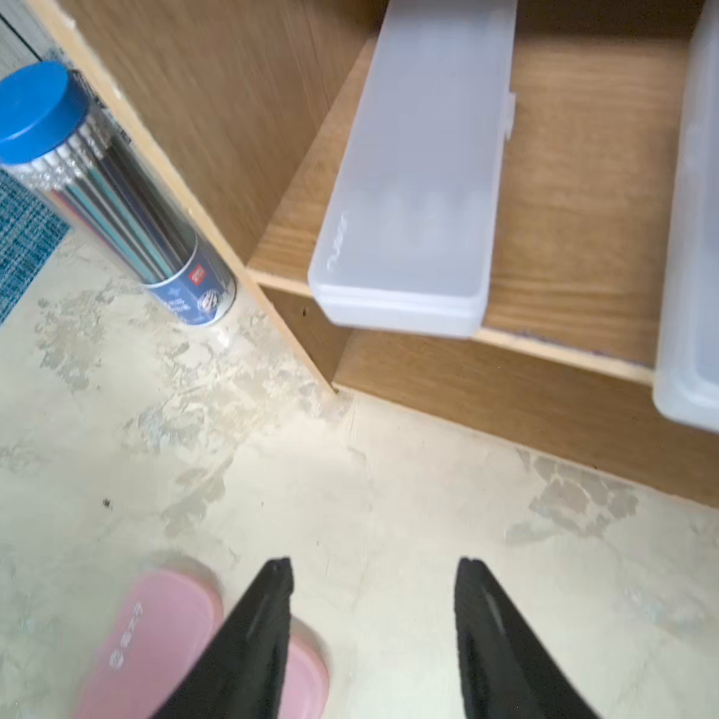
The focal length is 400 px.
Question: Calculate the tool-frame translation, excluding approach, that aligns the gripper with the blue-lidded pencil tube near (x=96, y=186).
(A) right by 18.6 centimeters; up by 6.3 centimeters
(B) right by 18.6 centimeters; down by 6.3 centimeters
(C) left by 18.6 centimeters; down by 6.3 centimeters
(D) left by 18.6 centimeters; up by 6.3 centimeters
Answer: D

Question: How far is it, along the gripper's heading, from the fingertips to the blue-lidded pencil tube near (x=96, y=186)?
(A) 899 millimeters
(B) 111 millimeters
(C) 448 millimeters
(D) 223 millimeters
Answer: D

